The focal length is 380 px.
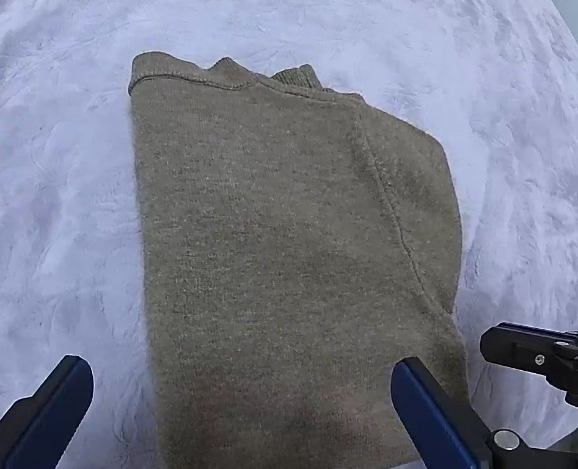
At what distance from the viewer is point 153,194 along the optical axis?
20.0cm

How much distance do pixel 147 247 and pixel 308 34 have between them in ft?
0.827

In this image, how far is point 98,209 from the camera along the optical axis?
22.7 cm

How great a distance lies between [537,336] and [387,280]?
0.099m

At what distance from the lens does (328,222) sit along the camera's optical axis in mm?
224

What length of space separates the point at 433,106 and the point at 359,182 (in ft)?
0.556

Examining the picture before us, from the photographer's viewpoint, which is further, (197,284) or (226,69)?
(226,69)

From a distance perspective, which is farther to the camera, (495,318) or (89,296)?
(495,318)

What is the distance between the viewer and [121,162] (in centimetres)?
24.0

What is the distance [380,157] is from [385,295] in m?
0.091

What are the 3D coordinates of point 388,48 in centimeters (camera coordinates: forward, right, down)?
(34.6, 10.7, -19.0)

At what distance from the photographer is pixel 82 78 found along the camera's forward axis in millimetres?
251

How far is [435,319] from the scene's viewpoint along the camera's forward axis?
232mm

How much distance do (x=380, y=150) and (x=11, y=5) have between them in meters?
0.363

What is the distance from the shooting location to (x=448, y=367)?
0.727 ft

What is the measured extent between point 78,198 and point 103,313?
0.081 meters

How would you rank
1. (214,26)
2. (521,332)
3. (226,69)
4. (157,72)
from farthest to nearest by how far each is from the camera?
(214,26) > (226,69) > (157,72) > (521,332)

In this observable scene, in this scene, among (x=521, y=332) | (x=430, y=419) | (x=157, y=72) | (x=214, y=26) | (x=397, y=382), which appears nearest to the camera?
(x=430, y=419)

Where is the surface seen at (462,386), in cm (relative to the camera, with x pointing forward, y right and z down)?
(22.2, 12.1, 10.0)

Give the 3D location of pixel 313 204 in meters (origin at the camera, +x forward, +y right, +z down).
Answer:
(0.226, 0.015, -0.018)

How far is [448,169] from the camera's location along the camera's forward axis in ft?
0.906

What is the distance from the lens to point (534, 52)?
440mm

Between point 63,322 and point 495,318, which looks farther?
point 495,318
